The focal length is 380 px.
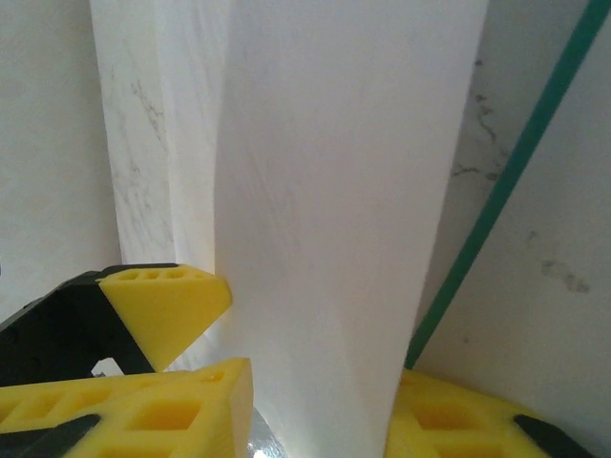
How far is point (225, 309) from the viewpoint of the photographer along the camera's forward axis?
18.9 cm

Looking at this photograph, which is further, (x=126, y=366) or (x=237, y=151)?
(x=126, y=366)

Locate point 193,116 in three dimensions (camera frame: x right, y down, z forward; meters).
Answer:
(-0.054, -0.056, 0.181)

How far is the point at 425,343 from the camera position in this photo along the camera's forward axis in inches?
3.38

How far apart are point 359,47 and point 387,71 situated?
11mm

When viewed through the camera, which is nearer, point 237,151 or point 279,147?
point 279,147

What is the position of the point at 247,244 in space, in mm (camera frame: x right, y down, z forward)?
(-24, 5, 158)

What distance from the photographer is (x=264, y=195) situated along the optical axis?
0.136 metres

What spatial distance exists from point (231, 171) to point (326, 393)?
0.093 metres

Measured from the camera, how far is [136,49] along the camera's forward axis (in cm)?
24.2

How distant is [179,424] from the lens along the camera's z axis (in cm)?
7.2

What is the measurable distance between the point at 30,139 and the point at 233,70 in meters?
0.393

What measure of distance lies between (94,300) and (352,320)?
0.456 feet

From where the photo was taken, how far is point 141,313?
0.186 metres

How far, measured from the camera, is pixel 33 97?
394mm

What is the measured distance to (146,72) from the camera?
0.234 meters

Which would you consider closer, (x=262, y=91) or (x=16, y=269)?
(x=262, y=91)

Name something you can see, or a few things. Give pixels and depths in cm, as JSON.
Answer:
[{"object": "files", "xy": [325, 191], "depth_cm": 10.7}]
